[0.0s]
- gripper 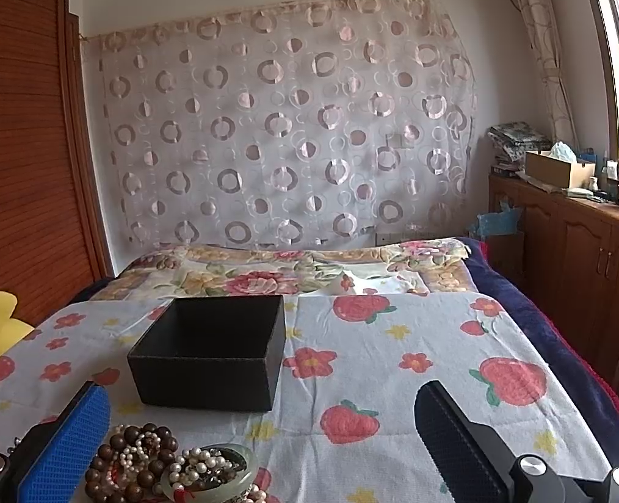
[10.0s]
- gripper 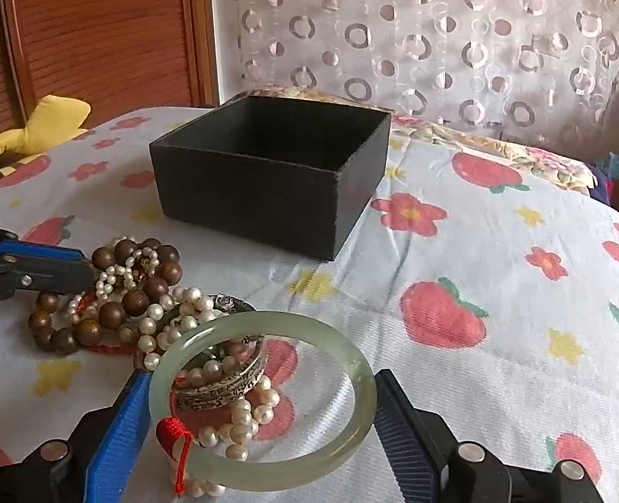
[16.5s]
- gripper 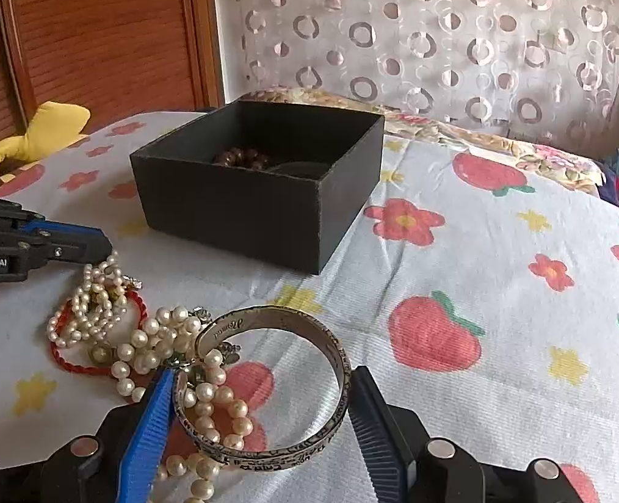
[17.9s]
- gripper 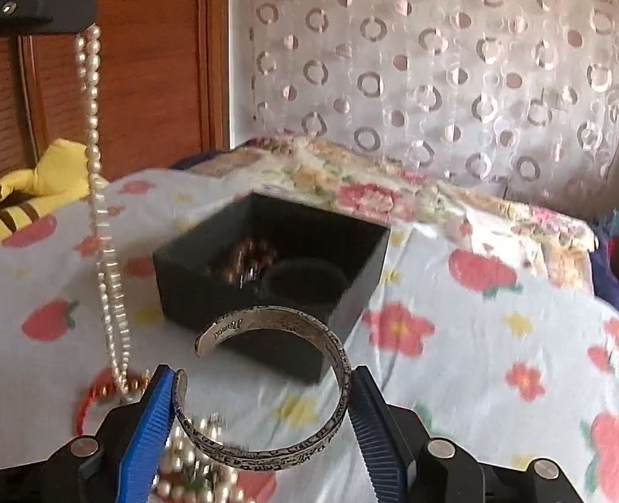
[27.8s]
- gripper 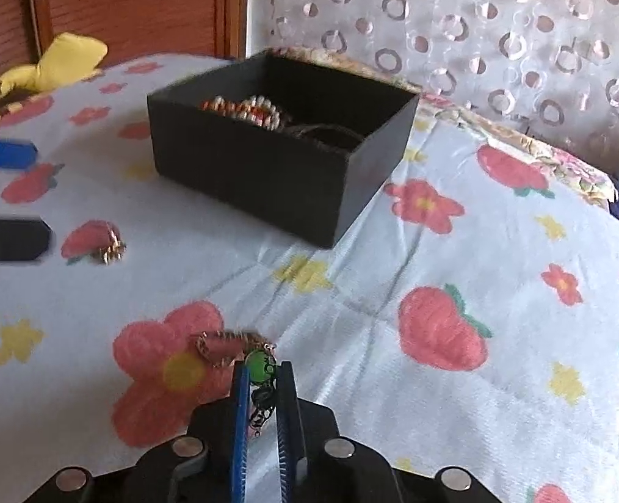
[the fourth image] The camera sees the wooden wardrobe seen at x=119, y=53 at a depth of 0.88 metres.
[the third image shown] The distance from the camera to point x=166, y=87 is 1.14 metres.
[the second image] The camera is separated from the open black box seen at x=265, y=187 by 0.20 metres.
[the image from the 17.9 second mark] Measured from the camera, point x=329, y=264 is 0.31 metres away.
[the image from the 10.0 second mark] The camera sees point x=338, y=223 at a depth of 0.20 metres.
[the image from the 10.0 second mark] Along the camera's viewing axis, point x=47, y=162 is 0.35 metres out.
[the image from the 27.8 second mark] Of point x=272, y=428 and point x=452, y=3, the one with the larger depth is point x=452, y=3.
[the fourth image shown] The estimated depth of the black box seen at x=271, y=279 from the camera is 0.30 metres.
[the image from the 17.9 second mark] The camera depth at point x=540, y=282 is 0.34 metres.
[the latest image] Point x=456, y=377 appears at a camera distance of 0.15 metres.
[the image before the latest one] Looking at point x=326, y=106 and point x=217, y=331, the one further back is point x=326, y=106.
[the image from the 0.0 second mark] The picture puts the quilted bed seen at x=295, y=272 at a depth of 1.37 metres.
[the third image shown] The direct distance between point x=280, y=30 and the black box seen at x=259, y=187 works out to 2.17 metres.
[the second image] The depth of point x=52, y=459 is 0.06 metres.
